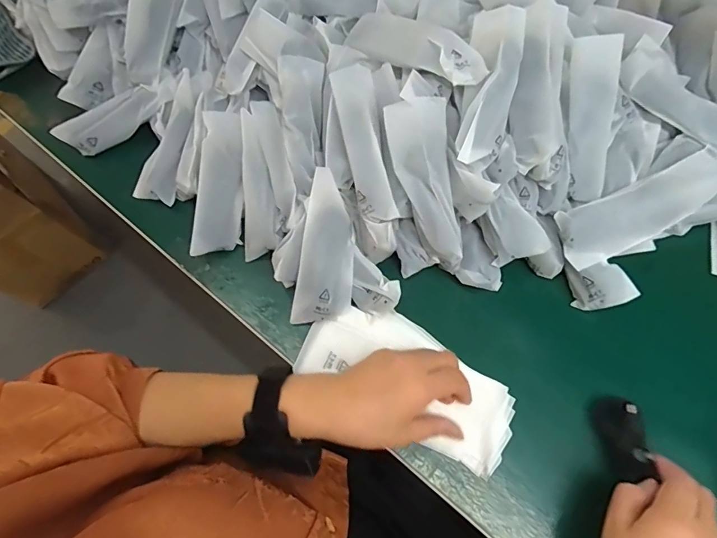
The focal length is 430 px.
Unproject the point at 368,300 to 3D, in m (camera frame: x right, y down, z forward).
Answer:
(0.010, 0.032, 0.434)

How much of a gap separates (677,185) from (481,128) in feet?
0.639

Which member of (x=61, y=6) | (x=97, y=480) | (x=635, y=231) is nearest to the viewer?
(x=97, y=480)

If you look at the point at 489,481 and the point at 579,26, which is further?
the point at 579,26

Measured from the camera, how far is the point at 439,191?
1.347 feet

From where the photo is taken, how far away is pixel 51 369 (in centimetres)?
34.5

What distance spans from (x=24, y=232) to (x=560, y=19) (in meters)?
1.302

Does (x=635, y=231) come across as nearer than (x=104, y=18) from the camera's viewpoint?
Yes

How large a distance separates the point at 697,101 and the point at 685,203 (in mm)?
102

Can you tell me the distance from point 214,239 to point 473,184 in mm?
272

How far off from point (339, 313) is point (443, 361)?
11.8 centimetres

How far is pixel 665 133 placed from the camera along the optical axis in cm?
44.2

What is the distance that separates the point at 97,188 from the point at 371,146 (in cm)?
36.7

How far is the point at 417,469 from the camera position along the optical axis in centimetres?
38.7

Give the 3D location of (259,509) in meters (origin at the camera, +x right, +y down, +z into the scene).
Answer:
(-0.065, 0.158, 0.283)

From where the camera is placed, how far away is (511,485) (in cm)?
38.2

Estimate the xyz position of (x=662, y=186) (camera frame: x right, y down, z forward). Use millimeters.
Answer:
(288, -78, 407)

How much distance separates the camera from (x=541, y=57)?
396mm

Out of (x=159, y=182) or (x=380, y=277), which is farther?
(x=159, y=182)

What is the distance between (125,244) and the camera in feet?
4.856

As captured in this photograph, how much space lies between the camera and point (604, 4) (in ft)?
1.413

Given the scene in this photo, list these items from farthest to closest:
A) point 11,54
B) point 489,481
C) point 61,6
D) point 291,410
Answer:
point 11,54, point 61,6, point 489,481, point 291,410

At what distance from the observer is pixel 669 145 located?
1.445ft
